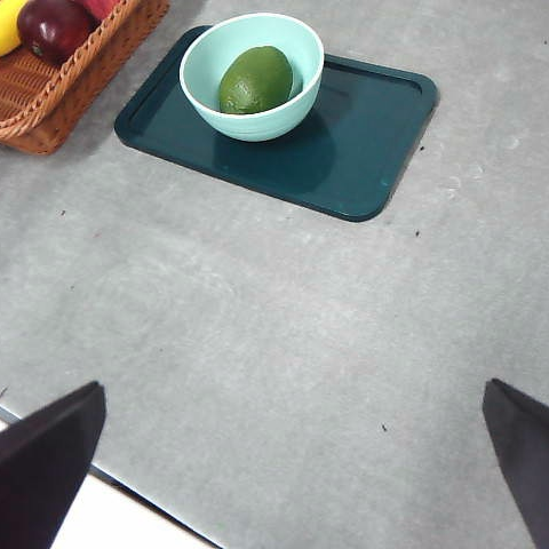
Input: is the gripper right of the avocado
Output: Yes
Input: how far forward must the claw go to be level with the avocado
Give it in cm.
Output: ~33.2 centimetres
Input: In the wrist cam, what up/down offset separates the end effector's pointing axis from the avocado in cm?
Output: 6.6 centimetres up
